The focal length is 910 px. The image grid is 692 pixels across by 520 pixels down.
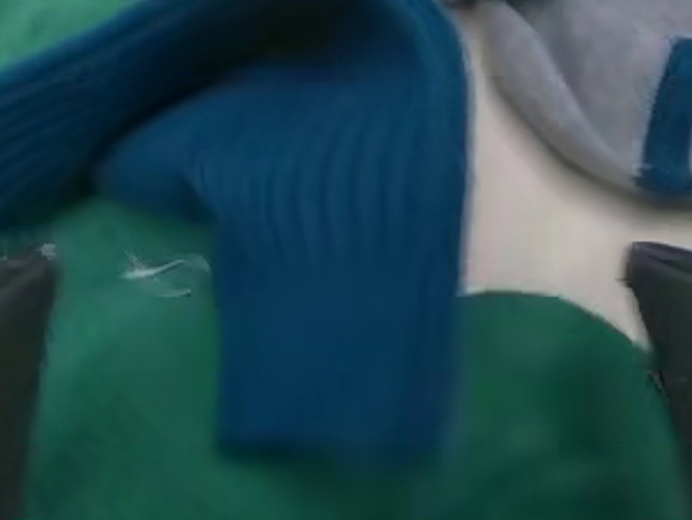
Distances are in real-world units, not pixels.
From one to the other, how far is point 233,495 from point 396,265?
0.04m

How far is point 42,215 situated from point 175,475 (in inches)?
2.39

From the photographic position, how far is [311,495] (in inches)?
4.46

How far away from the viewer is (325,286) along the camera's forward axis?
11.1cm

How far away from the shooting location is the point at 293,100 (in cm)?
12.4

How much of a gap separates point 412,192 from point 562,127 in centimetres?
6.5

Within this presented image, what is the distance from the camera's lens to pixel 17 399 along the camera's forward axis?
8.5 cm

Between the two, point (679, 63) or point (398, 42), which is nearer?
point (398, 42)

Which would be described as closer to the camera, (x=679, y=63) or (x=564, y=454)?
(x=564, y=454)

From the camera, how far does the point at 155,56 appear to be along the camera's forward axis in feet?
0.43

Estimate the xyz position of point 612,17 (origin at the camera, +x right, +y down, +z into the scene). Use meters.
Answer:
(0.051, -0.046, 0.173)

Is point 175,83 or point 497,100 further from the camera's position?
point 497,100

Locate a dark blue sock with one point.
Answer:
(288,118)

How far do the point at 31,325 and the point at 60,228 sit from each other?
0.07 metres

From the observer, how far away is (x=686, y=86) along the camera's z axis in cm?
16.1

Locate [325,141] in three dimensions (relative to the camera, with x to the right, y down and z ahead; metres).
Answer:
(-0.003, -0.015, 0.116)

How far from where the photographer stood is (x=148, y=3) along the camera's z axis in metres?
0.13

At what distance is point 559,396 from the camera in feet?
0.44
